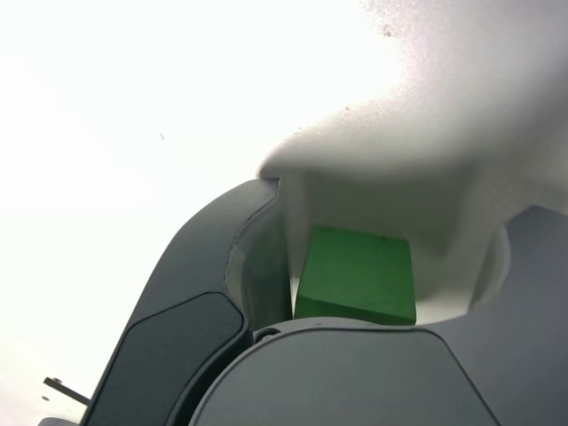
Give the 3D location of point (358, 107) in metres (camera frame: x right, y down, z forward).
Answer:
(0.026, -0.035, 0.116)

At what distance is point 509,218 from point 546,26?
6.3cm

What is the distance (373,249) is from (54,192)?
0.159 m

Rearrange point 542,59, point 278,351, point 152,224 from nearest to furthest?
1. point 278,351
2. point 542,59
3. point 152,224

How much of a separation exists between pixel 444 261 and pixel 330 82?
8.7 cm

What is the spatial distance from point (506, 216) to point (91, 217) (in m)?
0.189

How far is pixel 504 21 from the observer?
9.3cm

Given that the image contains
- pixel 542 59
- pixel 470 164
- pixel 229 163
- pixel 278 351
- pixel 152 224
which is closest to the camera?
pixel 278 351

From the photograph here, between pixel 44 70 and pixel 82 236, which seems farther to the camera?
pixel 82 236

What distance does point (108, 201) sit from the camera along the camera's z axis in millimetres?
170

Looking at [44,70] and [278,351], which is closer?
[278,351]

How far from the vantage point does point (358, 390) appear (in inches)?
2.01

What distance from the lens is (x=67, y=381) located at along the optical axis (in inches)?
12.59

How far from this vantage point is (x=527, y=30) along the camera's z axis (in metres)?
0.093

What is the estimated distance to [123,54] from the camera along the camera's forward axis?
0.124 m

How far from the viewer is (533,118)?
0.105 meters

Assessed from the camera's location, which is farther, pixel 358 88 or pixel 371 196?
pixel 371 196

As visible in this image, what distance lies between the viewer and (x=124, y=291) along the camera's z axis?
212 mm

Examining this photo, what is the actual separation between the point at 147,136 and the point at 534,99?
0.137 m

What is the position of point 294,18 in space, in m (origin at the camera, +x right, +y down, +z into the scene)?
(0.004, -0.060, 0.105)

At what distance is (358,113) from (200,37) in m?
0.058

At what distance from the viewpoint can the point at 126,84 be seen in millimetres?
131

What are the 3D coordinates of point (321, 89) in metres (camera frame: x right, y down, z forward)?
(0.013, -0.041, 0.115)
